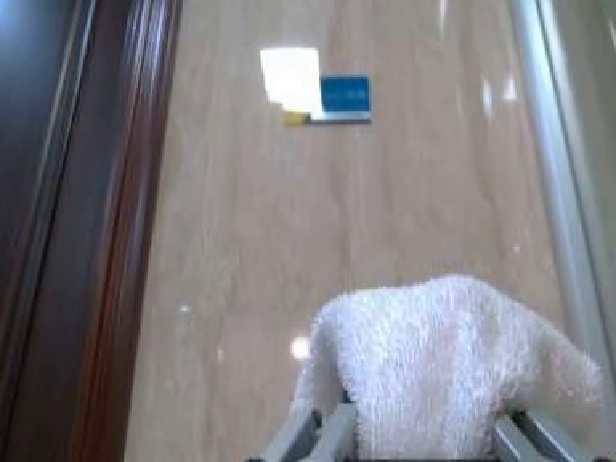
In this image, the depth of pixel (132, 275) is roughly 58.9 cm.
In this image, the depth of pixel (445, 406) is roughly 15.4 cm.
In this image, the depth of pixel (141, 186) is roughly 62.4 cm.
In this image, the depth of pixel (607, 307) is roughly 51.7 cm.
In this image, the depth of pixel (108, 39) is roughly 82.9 cm.
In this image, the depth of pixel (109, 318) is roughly 57.5 cm.
